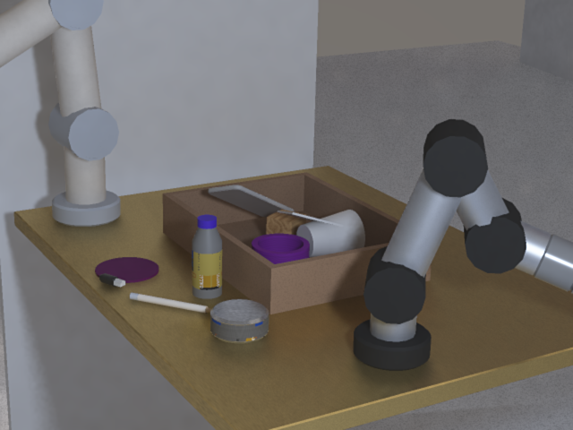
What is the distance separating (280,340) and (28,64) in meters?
0.85

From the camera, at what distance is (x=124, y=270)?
182.0 cm

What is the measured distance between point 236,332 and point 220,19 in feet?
3.00

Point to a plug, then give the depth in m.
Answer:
(111,280), 1.763 m

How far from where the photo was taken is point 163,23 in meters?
2.23

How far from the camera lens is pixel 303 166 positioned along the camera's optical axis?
2499 millimetres

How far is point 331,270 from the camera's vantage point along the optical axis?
1714 millimetres

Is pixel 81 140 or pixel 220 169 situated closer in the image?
pixel 81 140

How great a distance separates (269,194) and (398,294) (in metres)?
0.64

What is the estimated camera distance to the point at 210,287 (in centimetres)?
172.5

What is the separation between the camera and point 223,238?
178.7 centimetres

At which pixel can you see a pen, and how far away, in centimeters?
(169, 303), 169.4 centimeters

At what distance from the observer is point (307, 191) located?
6.915ft

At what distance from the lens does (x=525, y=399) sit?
288.2 cm

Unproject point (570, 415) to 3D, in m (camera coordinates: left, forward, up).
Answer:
(-0.720, 2.812, -0.507)

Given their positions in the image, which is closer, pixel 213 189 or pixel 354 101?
pixel 213 189

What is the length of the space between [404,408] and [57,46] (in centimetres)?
91.4

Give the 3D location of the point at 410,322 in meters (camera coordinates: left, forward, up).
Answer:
(-0.170, 1.520, -0.147)

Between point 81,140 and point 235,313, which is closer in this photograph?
point 235,313
